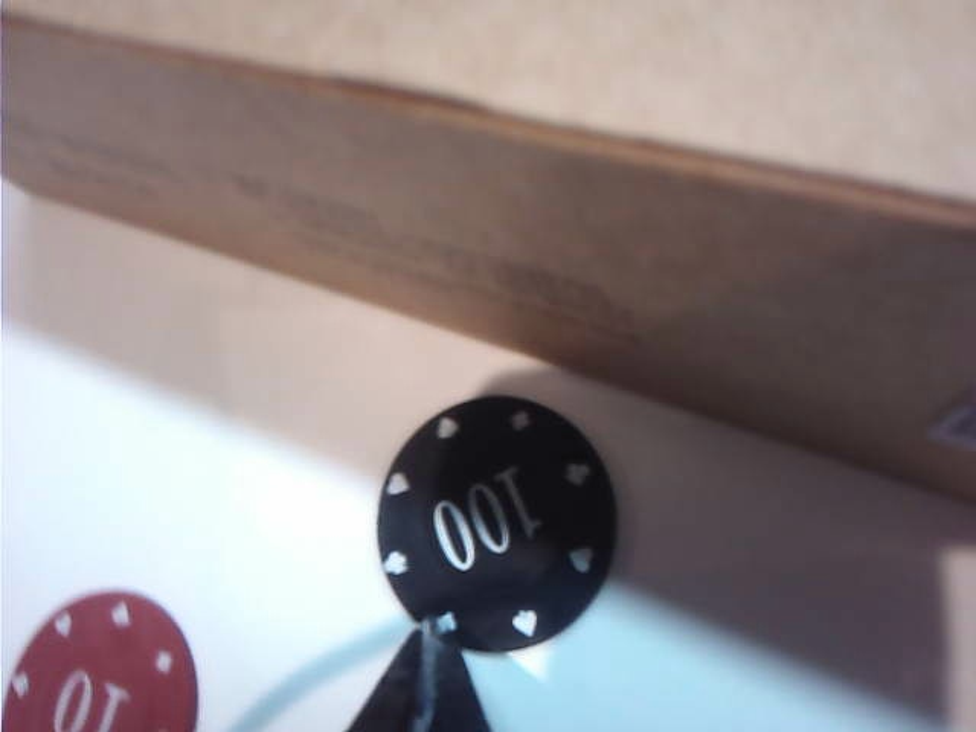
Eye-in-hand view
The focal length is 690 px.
[request] Is the gripper lined up with the black chip at (x=496, y=523) to within 2 centimetres?
[reply] yes
[request] Determine the axial distance between the fingertips and the black chip at (x=496, y=523). Tell me briefly.
[reply] About 1.6 centimetres along the axis.
